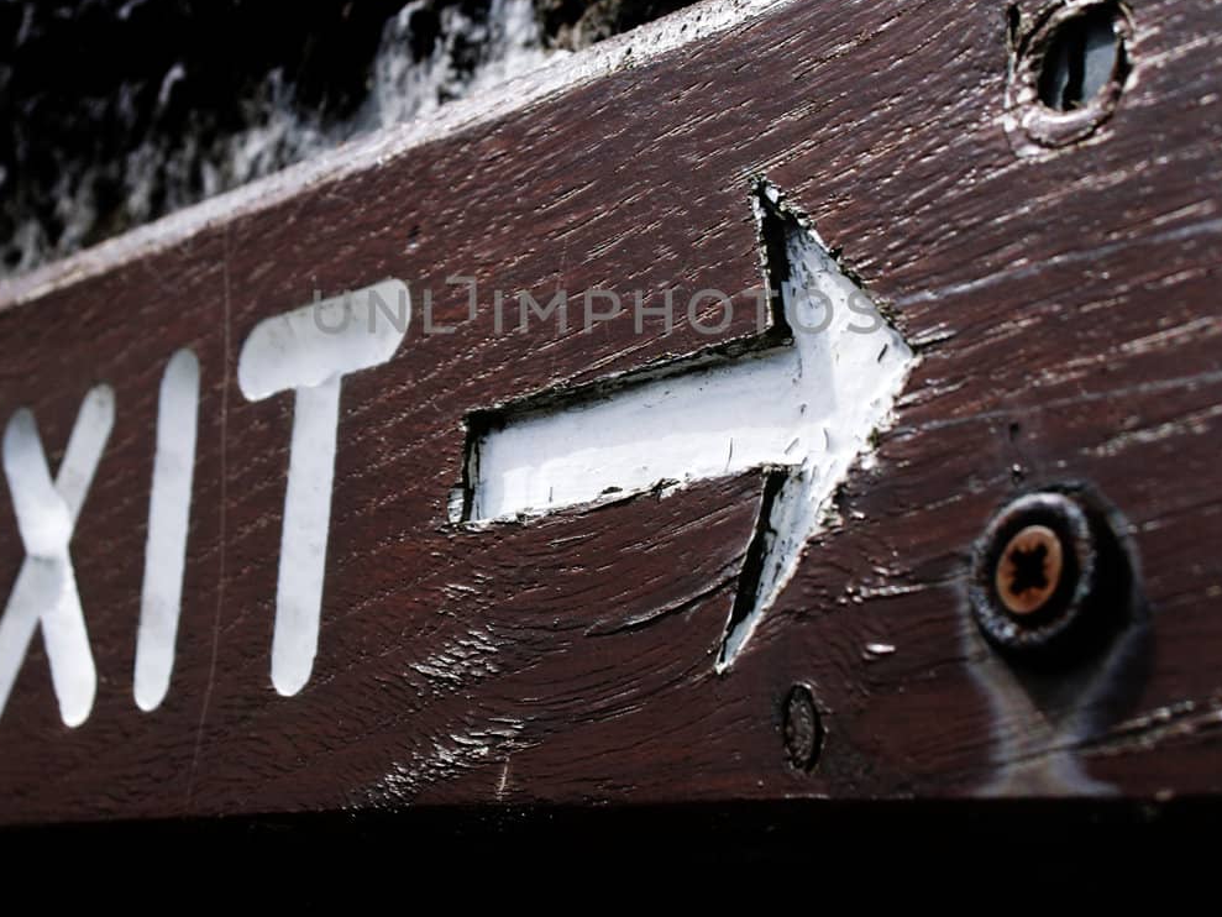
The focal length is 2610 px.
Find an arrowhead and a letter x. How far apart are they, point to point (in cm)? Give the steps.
Arrowhead: pixel (829, 397), depth: about 25.8 cm
Letter x: pixel (45, 566), depth: about 34.5 cm
Gap across the image: about 9.9 cm
Depth gap = 34.5 - 25.8 = 8.7 cm
Straight-line distance = sqrt(gap across the image^2 + depth gap^2) = sqrt(9.9^2 + 8.7^2) = 13.2 cm
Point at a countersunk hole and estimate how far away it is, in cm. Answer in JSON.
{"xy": [1068, 66], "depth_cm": 24.5}
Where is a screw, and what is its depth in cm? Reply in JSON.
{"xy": [1048, 575], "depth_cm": 23.4}
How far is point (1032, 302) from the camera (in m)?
0.242
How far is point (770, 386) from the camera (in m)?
0.264
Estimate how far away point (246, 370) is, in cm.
32.2
